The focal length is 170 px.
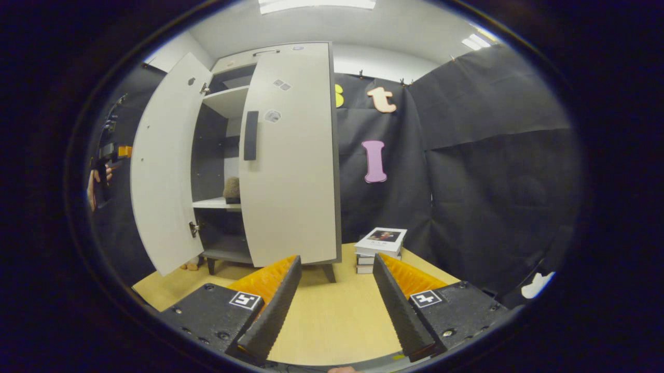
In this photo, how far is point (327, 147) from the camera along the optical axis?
17.44 inches

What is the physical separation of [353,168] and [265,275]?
3.075 feet

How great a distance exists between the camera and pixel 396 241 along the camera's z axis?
610 mm

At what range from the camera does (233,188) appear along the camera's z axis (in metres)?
0.410

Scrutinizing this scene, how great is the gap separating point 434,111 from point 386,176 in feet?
2.172

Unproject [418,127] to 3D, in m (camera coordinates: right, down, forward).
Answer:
(0.639, -0.532, 1.031)

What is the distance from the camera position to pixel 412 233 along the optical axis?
107.3 centimetres

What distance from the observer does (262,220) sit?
16.20 inches

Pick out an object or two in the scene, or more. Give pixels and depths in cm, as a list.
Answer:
- shoe [232, 189]: 41.0 cm
- handle [250, 135]: 36.1 cm

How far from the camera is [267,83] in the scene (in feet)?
1.238

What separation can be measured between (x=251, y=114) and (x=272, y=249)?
41.9 centimetres

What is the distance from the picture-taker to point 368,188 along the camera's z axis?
102.0cm

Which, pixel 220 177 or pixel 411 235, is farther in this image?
pixel 411 235

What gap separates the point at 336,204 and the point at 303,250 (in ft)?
0.584

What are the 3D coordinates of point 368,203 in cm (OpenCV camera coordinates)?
(22.4, 9.5, 102.7)

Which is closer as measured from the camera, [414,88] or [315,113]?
[315,113]

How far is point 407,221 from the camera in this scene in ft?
3.495

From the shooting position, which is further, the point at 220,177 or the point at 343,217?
the point at 343,217
